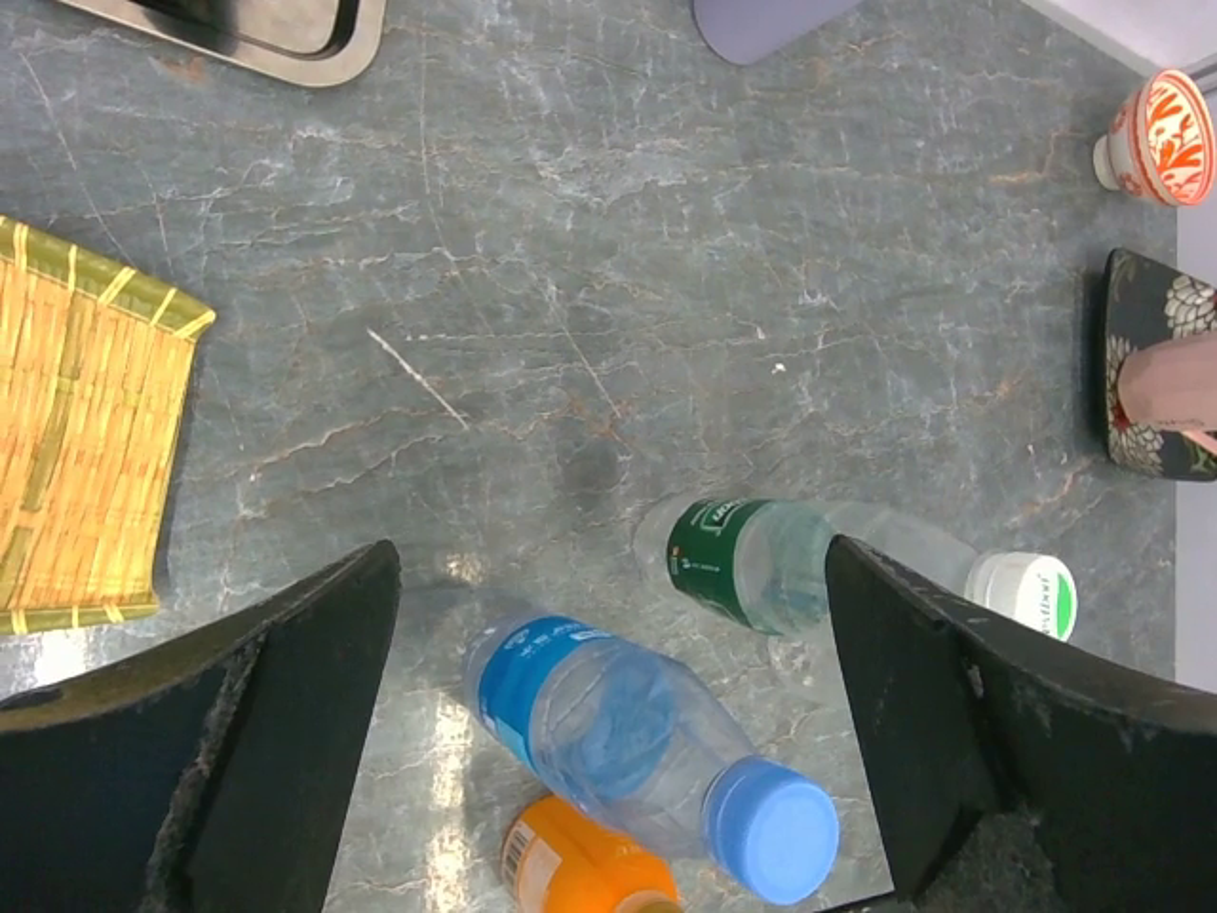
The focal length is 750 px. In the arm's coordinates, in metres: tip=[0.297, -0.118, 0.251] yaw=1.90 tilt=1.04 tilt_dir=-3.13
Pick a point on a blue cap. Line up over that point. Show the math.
Blue cap: pixel (771, 826)
Where the gripper would land: (380, 534)
Offset right in the picture ≈ 0.058 m
Offset up in the picture ≈ -0.073 m
Picture right, in the arm's axes = (cos(yaw), sin(yaw)) = (cos(1.90), sin(1.90)) = (-0.323, 0.946)
Picture up, in the arm's axes = (-sin(yaw), cos(yaw)) = (-0.946, -0.323)
Move = offset right * picture right + offset up * picture up = 0.058 * (-0.323, 0.946) + (-0.073) * (-0.946, -0.323) = (0.050, 0.078) m
New position = tip + move = (0.297, -0.118) + (0.050, 0.078) = (0.347, -0.040) m
Length of the move = sqrt(0.050^2 + 0.078^2) = 0.093 m
Already lined up (within 0.02 m)? 0.093 >= 0.02, so no
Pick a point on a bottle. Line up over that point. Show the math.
Bottle: pixel (611, 721)
Where the gripper would land: (380, 534)
Offset right in the picture ≈ 0.049 m
Offset up in the picture ≈ -0.061 m
Picture right, in the arm's axes = (cos(yaw), sin(yaw)) = (cos(1.90), sin(1.90)) = (-0.323, 0.946)
Picture up, in the arm's axes = (-sin(yaw), cos(yaw)) = (-0.946, -0.323)
Move = offset right * picture right + offset up * picture up = 0.049 * (-0.323, 0.946) + (-0.061) * (-0.946, -0.323) = (0.042, 0.066) m
New position = tip + move = (0.297, -0.118) + (0.042, 0.066) = (0.339, -0.052) m
Length of the move = sqrt(0.042^2 + 0.066^2) = 0.078 m
Already lined up (within 0.02 m)? 0.078 >= 0.02, so no
